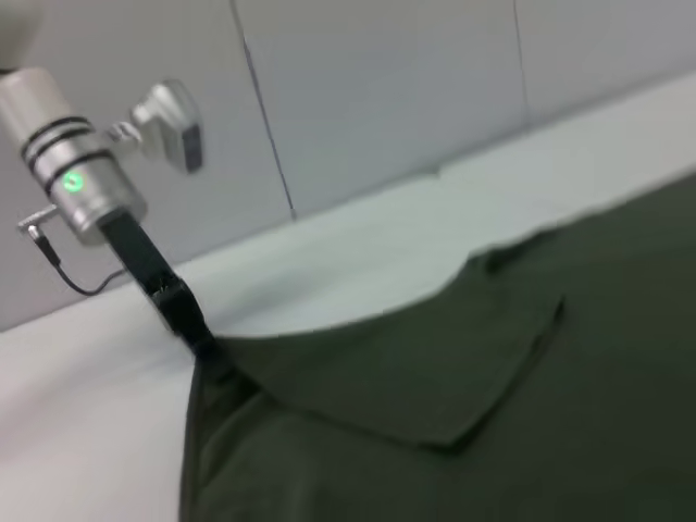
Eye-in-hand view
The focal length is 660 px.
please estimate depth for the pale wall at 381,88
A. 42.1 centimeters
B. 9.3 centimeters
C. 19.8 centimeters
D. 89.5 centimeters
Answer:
D.
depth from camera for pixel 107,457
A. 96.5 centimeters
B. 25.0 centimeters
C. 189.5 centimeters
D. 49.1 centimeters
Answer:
D.
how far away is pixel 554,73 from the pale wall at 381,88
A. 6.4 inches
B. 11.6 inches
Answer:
B.
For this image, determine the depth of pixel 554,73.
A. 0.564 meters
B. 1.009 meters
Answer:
B.
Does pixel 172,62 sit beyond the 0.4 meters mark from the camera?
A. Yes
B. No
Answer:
A.
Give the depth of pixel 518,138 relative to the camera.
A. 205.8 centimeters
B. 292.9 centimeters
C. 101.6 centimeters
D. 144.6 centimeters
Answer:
C.
